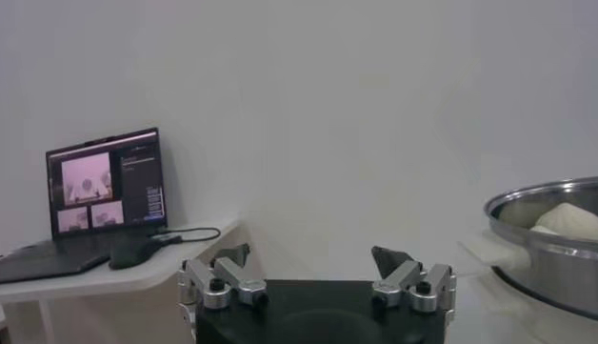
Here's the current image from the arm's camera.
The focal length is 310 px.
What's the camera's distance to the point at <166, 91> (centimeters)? 82.2
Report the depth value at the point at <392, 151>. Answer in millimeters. 706
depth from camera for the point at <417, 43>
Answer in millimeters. 680
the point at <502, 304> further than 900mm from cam nope
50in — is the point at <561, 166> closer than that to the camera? yep
